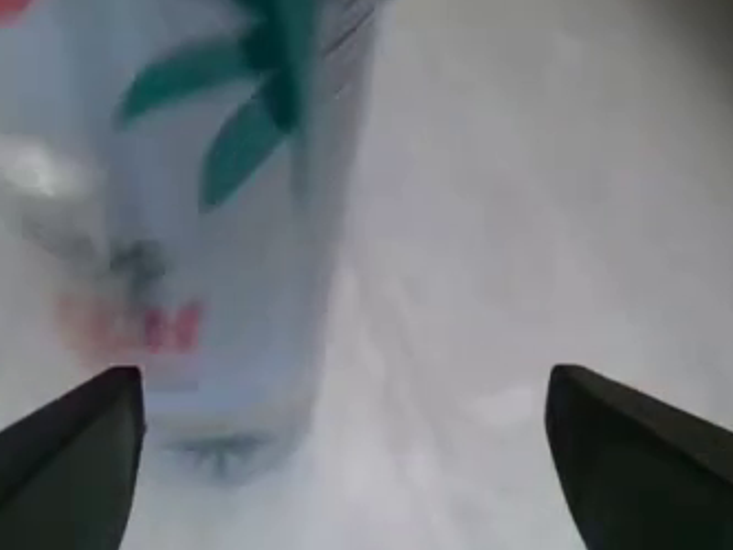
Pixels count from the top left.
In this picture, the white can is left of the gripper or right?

Measured against the claw, the white can lies left.

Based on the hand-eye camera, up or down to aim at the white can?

To point straight at the white can, the robot's hand shifts in its camera picture up.

